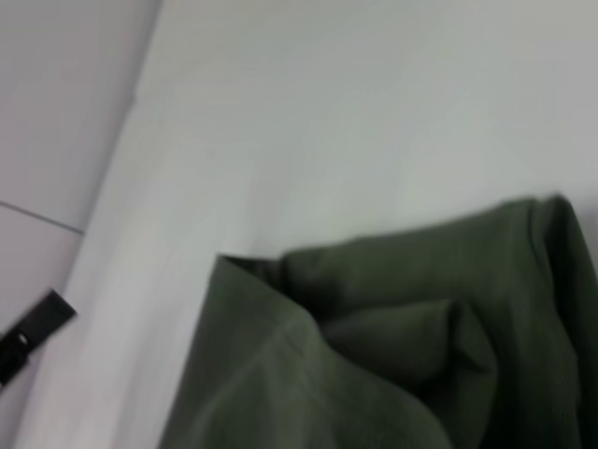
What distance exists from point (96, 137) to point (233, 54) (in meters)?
0.387

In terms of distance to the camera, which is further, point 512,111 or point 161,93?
point 161,93

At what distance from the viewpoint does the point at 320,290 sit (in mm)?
303

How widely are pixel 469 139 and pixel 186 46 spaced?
19.00 inches

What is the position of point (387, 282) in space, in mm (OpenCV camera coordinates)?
(39, 26, 267)

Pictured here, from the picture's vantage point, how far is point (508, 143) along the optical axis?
9.84 inches

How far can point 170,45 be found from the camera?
721 mm

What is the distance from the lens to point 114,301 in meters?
0.575

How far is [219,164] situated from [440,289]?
288 millimetres

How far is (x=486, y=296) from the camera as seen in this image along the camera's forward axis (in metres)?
0.225

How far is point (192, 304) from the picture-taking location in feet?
1.431

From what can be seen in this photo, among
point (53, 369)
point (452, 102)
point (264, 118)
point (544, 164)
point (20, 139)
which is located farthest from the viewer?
point (20, 139)

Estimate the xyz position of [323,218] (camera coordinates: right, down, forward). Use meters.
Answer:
(0.012, -0.006, 0.340)

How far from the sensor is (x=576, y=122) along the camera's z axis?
0.228 m

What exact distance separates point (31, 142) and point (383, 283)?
0.688 meters

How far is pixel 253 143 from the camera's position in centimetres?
44.7

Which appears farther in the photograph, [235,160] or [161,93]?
[161,93]

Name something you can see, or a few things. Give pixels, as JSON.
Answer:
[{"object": "shirt", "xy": [392, 338]}]
